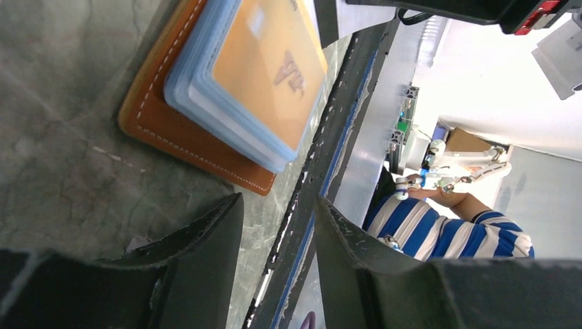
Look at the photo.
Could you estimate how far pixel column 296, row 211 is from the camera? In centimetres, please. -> 24.6
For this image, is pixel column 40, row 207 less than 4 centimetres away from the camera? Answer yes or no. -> No
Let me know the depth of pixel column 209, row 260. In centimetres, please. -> 8.5
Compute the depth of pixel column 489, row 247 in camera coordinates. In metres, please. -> 0.965
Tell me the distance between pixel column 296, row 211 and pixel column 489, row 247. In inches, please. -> 39.2
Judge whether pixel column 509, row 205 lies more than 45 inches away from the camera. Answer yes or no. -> Yes
